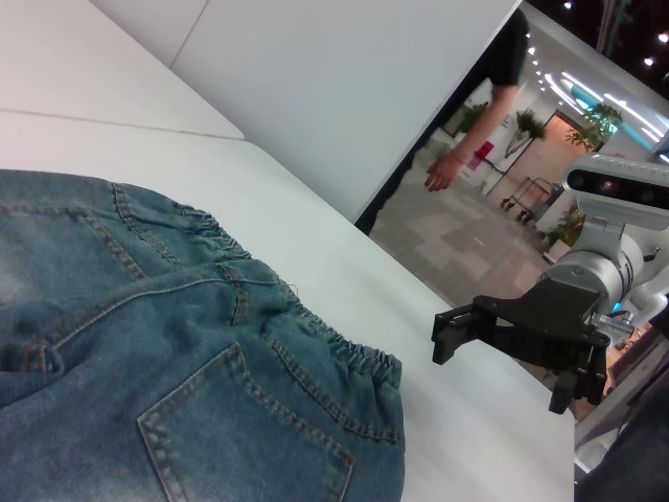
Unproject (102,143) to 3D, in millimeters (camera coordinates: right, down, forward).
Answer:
(-210, -103, 601)

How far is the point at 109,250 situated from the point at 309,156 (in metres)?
0.579

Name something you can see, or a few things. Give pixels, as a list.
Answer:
- ruffled waist [344,356]
- person [490,115]

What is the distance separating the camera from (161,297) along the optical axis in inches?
15.79

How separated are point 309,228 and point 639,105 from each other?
404.6 cm

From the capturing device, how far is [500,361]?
79.4 cm

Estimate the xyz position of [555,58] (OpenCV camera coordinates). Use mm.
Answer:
(1507, -1297, 4252)

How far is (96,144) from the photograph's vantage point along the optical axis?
59.0 centimetres

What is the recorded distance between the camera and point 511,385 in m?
0.744

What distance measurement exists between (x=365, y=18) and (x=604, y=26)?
3807 mm

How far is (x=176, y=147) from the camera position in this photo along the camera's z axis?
28.14 inches

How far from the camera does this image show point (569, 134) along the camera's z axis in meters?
4.296

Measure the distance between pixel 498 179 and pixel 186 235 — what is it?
4197 millimetres

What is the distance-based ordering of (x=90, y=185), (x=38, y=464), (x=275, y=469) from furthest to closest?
(x=90, y=185) > (x=275, y=469) > (x=38, y=464)

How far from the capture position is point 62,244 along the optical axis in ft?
1.380

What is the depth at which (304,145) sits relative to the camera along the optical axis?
991mm

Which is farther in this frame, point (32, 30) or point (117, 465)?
point (32, 30)

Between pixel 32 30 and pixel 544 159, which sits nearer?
pixel 32 30
